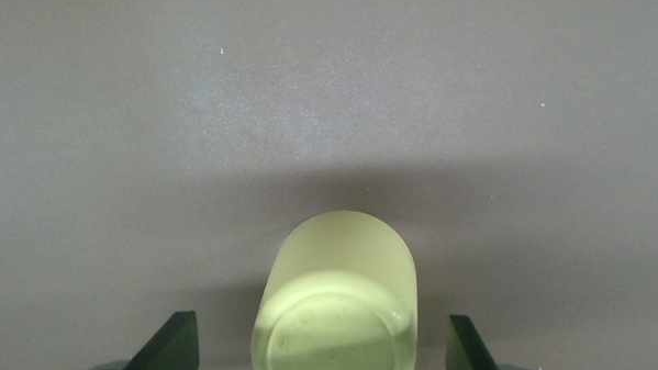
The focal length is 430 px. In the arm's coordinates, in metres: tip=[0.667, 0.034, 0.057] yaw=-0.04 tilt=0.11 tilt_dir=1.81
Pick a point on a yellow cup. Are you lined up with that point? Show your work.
Yellow cup: pixel (335, 323)
Spot straight below the gripper: (326, 325)
Offset right in the picture ~ 0.006 m
Offset up in the picture ~ 0.010 m
Picture right, in the arm's axes = (cos(yaw), sin(yaw)) = (cos(-0.04), sin(-0.04)) = (0.999, -0.040)
Picture up, in the arm's axes = (-sin(yaw), cos(yaw)) = (0.040, 0.999)
Move = offset right * picture right + offset up * picture up = 0.006 * (0.999, -0.040) + 0.010 * (0.040, 0.999) = (0.006, 0.010) m
New position = tip + move = (0.667, 0.034) + (0.006, 0.010) = (0.673, 0.044) m
Distance to move = sqrt(0.006**2 + 0.010**2) = 0.012 m
Lined up (within 0.02 m)? 0.012 < 0.02, so yes
